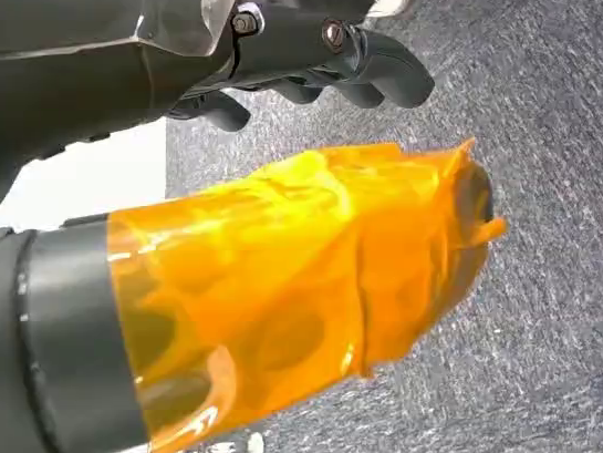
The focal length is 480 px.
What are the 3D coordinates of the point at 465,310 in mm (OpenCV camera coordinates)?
(204, 105, 590)

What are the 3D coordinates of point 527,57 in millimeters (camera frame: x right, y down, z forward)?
(274, -206, 565)

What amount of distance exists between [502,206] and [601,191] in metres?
0.108

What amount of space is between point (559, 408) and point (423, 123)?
1.313 feet

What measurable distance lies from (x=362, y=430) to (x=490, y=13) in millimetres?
608

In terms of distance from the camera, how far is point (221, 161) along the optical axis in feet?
3.709

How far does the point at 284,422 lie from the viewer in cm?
84.5

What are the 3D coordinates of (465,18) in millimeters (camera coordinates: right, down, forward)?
(228, -289, 648)

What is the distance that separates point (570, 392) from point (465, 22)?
48.4 centimetres

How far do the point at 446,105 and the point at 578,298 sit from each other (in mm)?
309

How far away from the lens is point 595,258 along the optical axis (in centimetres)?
47.2

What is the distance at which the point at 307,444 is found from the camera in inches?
31.07

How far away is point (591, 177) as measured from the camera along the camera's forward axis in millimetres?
487

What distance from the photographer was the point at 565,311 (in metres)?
0.488

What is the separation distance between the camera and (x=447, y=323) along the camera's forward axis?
1.996 ft

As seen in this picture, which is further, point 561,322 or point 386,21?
point 386,21

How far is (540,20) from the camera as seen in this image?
1.825 ft

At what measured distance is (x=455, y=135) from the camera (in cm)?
63.4

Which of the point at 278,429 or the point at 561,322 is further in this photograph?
the point at 278,429

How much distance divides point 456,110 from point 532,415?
388mm

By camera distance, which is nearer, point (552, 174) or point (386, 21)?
point (552, 174)
